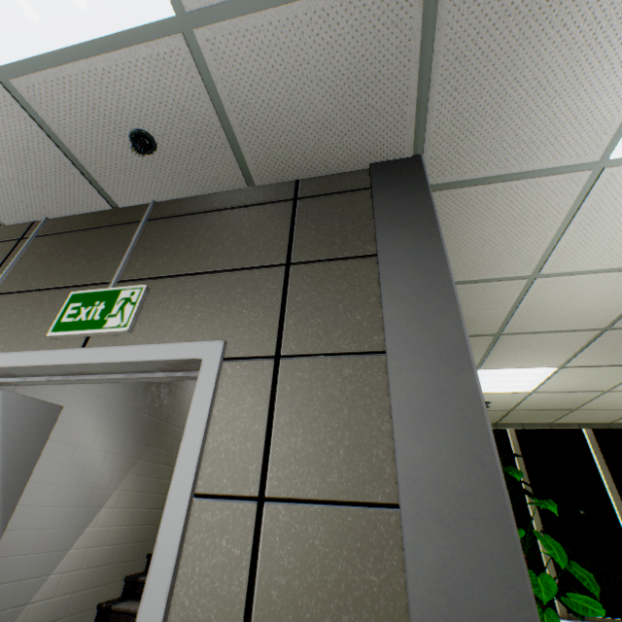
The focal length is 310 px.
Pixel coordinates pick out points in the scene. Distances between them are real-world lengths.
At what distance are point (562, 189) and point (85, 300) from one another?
2815 millimetres

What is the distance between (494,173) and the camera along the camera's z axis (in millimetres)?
1814

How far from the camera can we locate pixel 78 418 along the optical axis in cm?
304

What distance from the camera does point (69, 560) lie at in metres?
2.87

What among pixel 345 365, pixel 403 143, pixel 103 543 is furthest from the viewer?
pixel 103 543

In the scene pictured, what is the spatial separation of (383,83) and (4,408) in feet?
8.72

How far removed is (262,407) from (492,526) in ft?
2.55

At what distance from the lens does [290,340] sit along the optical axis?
1.30m

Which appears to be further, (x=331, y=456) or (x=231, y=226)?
(x=231, y=226)

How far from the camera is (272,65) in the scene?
56.1 inches

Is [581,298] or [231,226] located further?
[581,298]

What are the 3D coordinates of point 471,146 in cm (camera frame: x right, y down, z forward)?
(87, -89, 169)

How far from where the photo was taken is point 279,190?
189cm

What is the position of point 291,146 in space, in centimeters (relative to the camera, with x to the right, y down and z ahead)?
(-11, -92, 174)

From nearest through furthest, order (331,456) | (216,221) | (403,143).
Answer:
1. (331,456)
2. (403,143)
3. (216,221)

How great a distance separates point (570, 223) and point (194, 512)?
269cm

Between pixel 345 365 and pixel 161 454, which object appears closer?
pixel 345 365

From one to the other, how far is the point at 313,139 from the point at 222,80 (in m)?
0.51

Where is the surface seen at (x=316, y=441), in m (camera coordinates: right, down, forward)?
(0.02, 0.45, 1.07)

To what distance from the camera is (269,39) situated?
4.41 feet

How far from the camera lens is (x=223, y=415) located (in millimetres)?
1186

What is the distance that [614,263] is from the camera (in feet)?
7.84

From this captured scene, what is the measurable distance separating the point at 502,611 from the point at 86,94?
8.33 feet
